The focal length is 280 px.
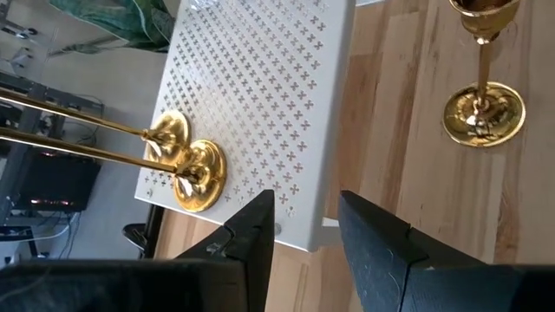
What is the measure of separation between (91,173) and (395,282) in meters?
2.87

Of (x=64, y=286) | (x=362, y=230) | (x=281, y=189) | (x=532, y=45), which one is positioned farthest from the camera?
(x=532, y=45)

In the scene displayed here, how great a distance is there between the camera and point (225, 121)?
0.870ft

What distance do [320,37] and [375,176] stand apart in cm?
18.1

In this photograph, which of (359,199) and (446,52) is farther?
(446,52)

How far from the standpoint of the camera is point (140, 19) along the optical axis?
1.264ft

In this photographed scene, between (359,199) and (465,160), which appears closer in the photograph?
(359,199)

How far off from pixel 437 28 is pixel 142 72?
2.49 m

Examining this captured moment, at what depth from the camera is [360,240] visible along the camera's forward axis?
0.08 meters

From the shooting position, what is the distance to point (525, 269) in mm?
35

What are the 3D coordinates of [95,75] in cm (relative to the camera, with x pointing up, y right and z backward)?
(85.1, -188.9, -286.2)

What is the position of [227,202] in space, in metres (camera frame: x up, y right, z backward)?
(-0.038, -0.044, -0.241)

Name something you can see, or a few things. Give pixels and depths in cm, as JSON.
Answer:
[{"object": "lone gold holder", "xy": [483, 87], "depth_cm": 22.1}]

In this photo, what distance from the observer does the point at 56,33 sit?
381.8cm

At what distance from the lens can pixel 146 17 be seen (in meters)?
0.37

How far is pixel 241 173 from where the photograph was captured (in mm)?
239

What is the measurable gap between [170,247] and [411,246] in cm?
52.2

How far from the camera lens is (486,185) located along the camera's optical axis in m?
0.27
